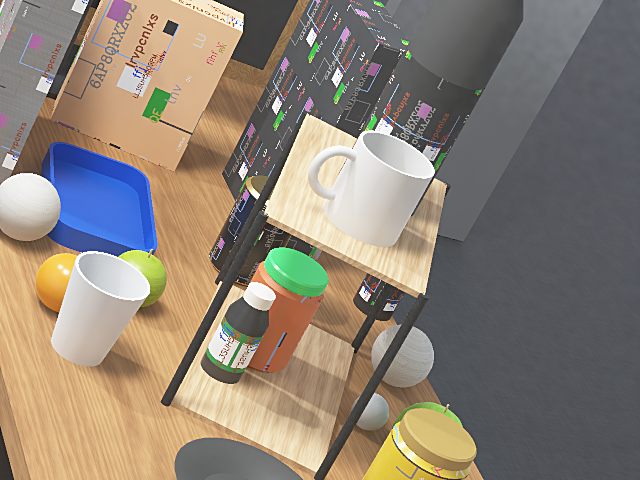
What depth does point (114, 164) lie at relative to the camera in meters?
2.194

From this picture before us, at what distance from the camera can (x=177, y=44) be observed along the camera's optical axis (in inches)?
87.45

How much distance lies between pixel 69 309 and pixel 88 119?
501 mm

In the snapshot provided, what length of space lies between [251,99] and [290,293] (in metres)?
0.734

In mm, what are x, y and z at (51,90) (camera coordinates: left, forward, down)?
(332, 2312, -185)

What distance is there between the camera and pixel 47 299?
1.874 meters

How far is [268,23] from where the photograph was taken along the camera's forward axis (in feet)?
7.876

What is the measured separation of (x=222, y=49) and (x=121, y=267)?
0.457 meters

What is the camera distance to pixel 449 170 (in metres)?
4.052

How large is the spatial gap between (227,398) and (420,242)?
252mm

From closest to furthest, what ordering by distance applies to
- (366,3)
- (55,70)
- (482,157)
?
(55,70) < (366,3) < (482,157)

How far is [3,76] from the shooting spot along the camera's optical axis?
200.9 cm

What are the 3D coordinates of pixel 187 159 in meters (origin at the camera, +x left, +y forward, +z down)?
(0.166, 2.348, -0.101)

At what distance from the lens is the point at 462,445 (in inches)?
70.30

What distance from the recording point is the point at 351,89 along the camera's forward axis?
2.117 m

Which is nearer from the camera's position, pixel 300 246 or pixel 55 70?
pixel 55 70

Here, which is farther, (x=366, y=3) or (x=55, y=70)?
(x=366, y=3)
